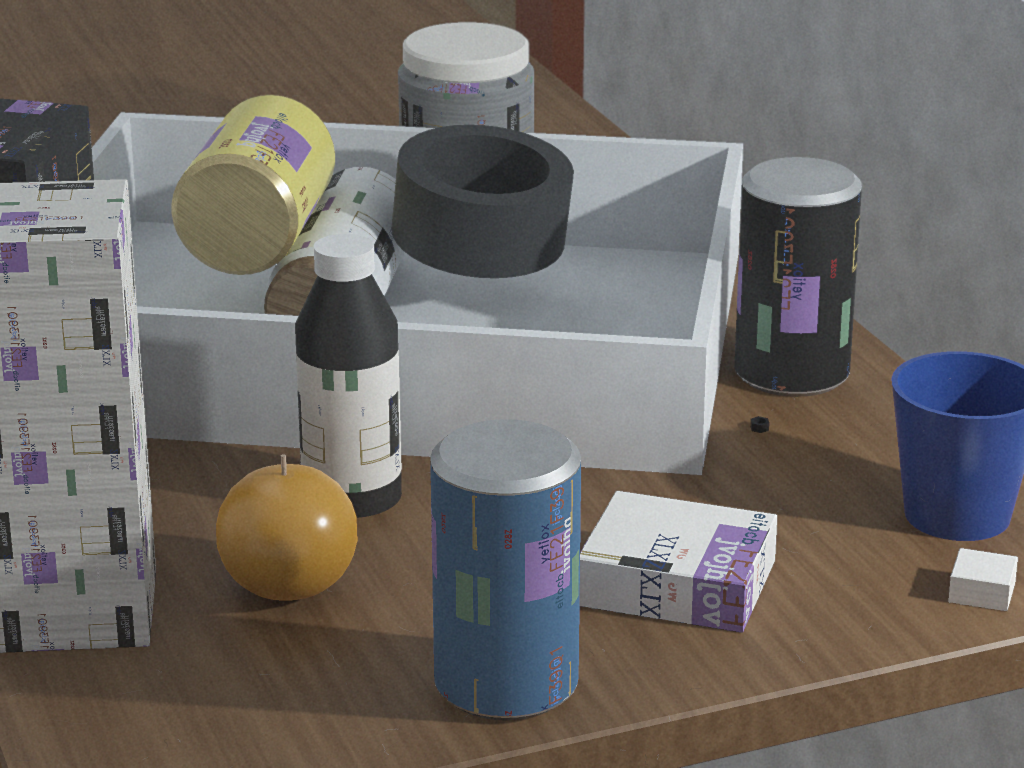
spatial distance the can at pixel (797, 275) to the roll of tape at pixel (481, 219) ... 0.2m
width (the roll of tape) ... 0.1m
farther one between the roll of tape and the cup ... The roll of tape
